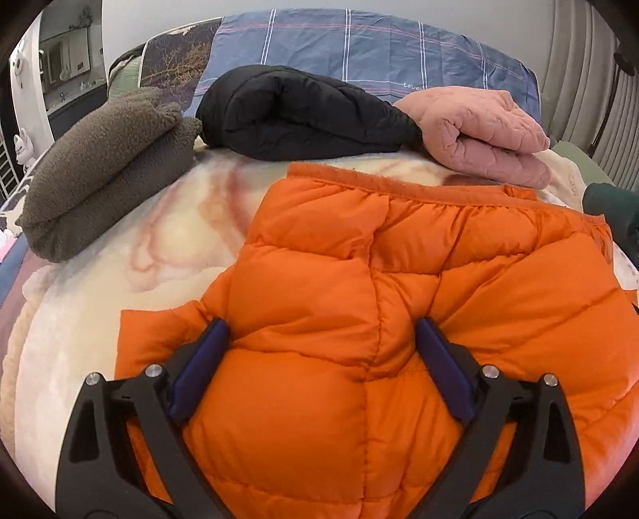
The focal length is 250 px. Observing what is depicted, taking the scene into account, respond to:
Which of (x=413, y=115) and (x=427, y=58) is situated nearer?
(x=413, y=115)

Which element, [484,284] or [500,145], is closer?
[484,284]

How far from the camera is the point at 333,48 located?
0.674 meters

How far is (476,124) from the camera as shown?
214mm

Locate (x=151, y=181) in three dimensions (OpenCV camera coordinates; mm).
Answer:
(-184, -79, 210)

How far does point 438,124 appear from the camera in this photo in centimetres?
22.5

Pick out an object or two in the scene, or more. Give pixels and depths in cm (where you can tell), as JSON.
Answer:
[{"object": "black puffer", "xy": [299, 116], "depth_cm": 20.9}, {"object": "blue plaid pillow", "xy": [359, 48], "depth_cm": 67.3}, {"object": "grey-brown fleece", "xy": [99, 172]}, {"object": "orange puffer jacket", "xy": [399, 280], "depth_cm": 11.5}]

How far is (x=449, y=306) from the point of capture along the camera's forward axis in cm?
10.7

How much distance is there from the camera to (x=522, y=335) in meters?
0.079

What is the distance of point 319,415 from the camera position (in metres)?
0.068

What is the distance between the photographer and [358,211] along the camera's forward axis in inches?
4.63

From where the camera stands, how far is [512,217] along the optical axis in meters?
0.116

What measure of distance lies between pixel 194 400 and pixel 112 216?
0.767 feet

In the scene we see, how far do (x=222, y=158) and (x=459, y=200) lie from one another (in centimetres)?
24.3

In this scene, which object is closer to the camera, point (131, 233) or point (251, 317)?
point (251, 317)

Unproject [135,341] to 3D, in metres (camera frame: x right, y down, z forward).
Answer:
(-0.083, 0.039, 0.081)

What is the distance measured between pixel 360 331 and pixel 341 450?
4.7 cm

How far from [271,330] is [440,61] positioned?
1.107 metres
